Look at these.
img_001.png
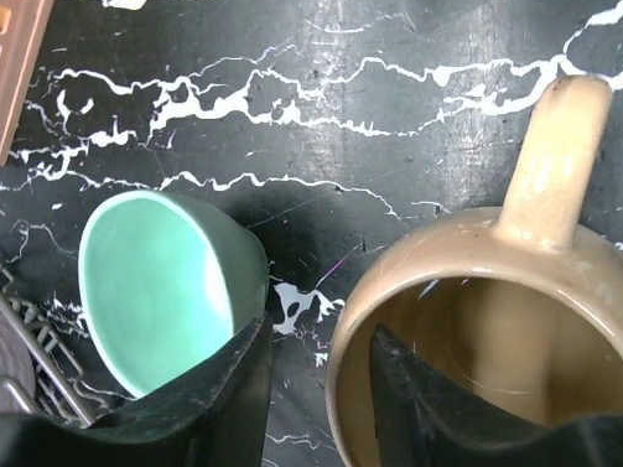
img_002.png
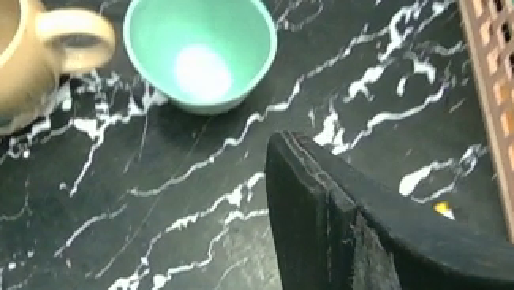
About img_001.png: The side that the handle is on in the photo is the right.
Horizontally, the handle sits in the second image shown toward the left.
